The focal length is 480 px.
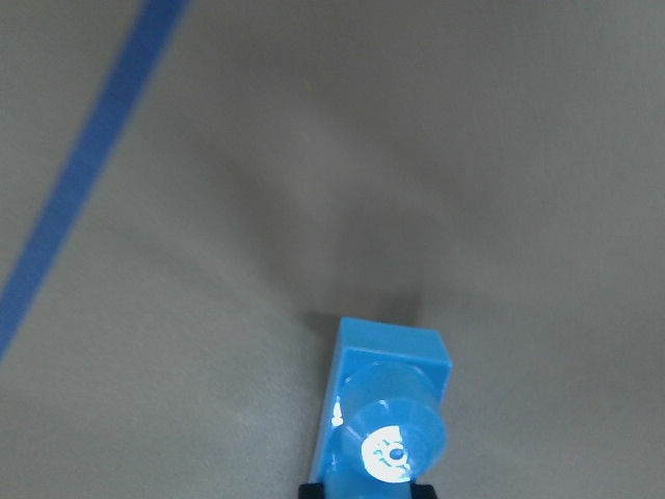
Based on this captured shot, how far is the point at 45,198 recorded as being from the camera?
0.550 feet

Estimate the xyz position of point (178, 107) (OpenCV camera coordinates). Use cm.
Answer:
(-5.1, -4.8, 15.9)

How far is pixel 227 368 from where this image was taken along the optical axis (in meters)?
0.190

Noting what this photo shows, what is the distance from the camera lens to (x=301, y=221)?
170 mm

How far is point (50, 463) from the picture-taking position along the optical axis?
201 mm

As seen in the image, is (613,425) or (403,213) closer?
(403,213)

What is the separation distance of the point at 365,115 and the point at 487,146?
4.3 cm

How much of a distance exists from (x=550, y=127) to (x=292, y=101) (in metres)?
0.088

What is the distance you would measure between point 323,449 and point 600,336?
11.6cm

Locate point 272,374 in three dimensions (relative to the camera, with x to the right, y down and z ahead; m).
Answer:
(-0.024, 0.048, 0.191)

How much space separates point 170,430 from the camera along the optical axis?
0.650 feet

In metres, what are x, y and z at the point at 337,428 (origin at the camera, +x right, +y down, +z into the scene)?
(0.001, 0.057, 0.156)

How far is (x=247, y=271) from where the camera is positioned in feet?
0.577

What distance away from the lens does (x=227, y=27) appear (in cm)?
15.2

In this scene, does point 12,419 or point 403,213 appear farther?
point 12,419

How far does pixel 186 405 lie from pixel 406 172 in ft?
0.414

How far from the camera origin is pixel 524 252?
17.6 centimetres

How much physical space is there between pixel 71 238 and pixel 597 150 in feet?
0.615

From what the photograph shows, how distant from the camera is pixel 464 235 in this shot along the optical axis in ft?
0.568

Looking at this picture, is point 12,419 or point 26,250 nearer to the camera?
point 26,250

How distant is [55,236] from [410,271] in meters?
0.128
